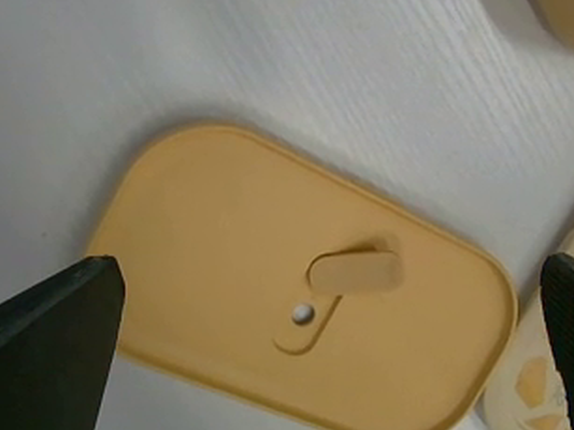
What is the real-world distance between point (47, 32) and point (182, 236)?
88 mm

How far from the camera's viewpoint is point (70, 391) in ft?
0.41

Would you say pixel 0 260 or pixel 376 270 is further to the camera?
pixel 376 270

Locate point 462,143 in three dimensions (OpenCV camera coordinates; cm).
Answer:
(7.5, -3.1, 30.6)

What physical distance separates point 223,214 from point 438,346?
0.12 meters

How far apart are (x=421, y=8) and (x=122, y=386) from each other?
193 millimetres

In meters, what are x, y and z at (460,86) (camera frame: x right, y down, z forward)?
(0.072, -0.053, 0.299)

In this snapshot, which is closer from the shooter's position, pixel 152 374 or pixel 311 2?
pixel 311 2

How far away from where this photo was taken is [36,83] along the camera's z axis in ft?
0.85

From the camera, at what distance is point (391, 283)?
0.988 feet

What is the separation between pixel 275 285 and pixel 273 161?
5.1 cm

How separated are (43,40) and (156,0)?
0.04m

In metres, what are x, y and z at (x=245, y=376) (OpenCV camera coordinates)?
(-0.017, 0.067, 0.309)

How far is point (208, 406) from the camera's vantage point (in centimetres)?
31.2

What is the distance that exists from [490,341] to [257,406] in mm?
110

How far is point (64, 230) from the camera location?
0.905 feet

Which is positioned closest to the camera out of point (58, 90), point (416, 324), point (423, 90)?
point (58, 90)

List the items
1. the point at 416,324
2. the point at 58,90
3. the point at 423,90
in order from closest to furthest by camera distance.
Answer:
the point at 58,90 → the point at 423,90 → the point at 416,324

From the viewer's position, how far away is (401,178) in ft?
1.00

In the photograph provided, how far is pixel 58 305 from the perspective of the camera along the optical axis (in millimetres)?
120

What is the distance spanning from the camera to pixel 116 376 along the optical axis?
0.30 m

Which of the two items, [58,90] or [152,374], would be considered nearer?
[58,90]

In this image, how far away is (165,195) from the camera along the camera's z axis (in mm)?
277
